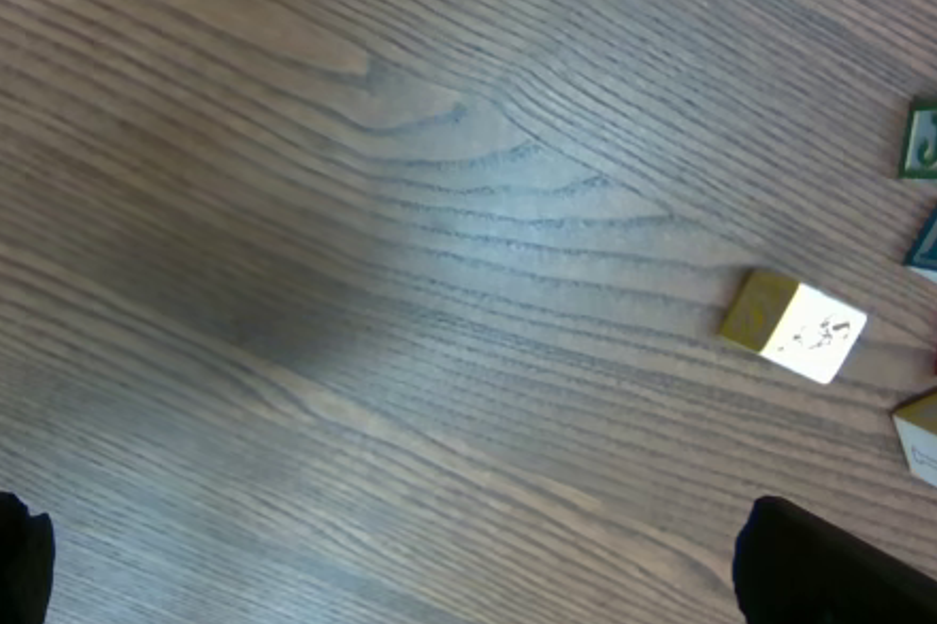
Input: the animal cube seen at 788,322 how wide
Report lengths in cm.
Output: Around 2.9 centimetres across.
